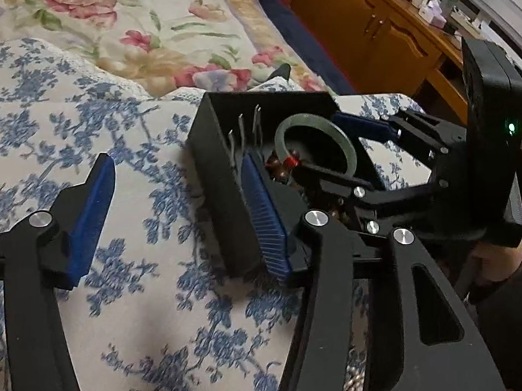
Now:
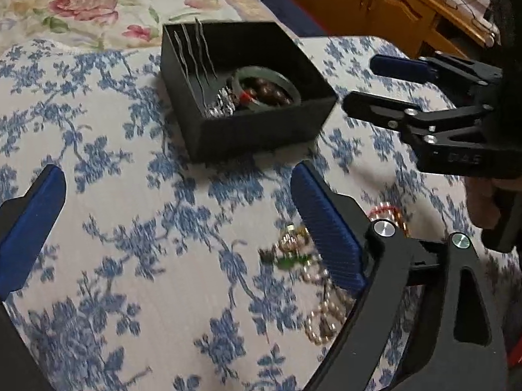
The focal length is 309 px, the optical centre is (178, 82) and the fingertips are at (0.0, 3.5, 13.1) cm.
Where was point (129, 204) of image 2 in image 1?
[156, 331]
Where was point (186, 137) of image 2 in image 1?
[221, 241]
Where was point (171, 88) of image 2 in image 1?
[205, 169]
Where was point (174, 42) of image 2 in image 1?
[218, 112]
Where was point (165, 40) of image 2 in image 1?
[202, 102]
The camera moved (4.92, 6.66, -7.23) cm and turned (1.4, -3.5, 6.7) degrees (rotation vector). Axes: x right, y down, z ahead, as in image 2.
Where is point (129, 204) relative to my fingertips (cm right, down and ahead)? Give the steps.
Match in image 1: (156, 331)
Lens distortion: too large to triangulate
Estimated depth ≈ 21.1 cm
Right of the camera ≈ -3.6 cm
Down from the camera ≈ 8.9 cm
From the fingertips = (right, down, depth) - fingertips = (-3.6, 8.9, 21.1) - (0.0, 3.5, 13.1) = (-3.6, 5.4, 8.0) cm
Would closing now pinch that exact spot? no
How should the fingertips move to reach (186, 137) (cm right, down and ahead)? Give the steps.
Match in image 1: (221, 241)
Lens distortion: too large to triangulate
Estimated depth ≈ 25.5 cm
Right of the camera = (x - centre x) · depth / focal length = (186 - 178) · 25.5 / 309 = 0.7 cm
Down from the camera = (y - centre y) · depth / focal length = (137 - 82) · 25.5 / 309 = 4.5 cm
From the fingertips = (right, down, depth) - fingertips = (0.7, 4.5, 25.5) - (0.0, 3.5, 13.1) = (0.7, 1.0, 12.4) cm
Would closing now pinch that exact spot? no
